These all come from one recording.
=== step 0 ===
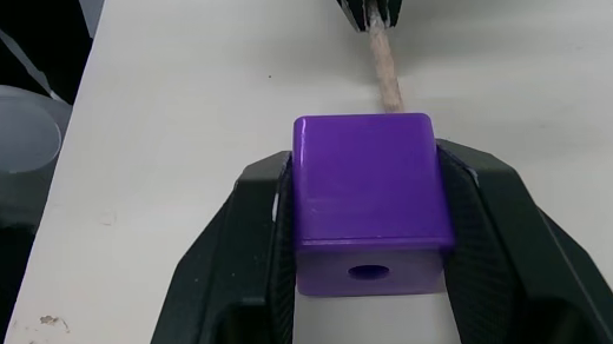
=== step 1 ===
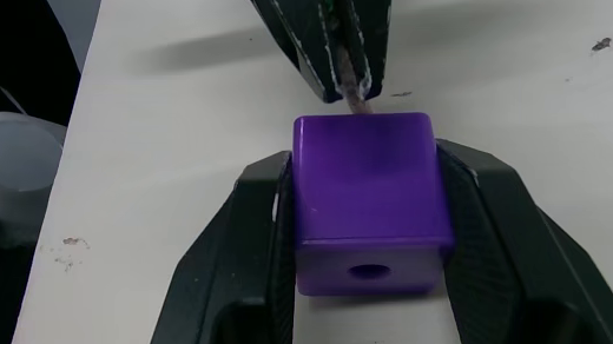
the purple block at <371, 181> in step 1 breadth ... 2.6 cm.
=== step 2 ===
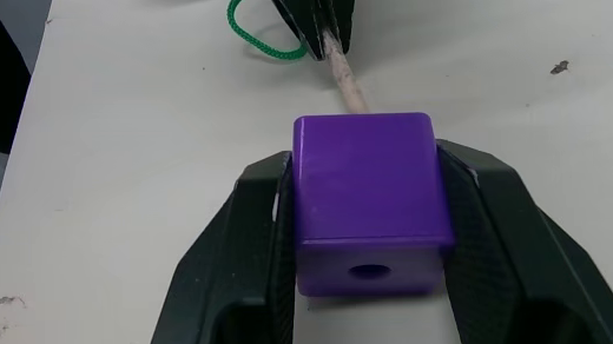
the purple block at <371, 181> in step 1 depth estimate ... 8.3 cm.
